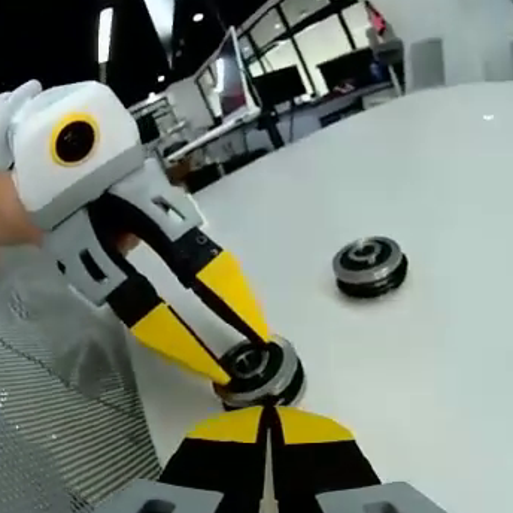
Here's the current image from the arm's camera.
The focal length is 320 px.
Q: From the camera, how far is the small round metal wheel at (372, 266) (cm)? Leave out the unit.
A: 16.7
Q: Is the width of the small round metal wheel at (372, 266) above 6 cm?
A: No
